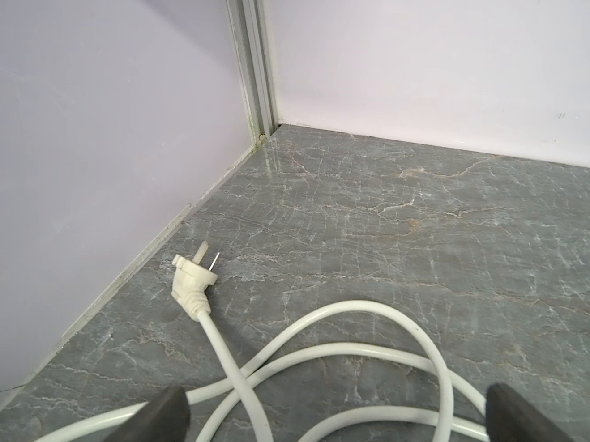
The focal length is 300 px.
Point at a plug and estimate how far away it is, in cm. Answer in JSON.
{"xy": [191, 278], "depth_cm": 23.0}
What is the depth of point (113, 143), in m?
0.28
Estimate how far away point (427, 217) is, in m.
0.30
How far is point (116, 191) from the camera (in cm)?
29.4
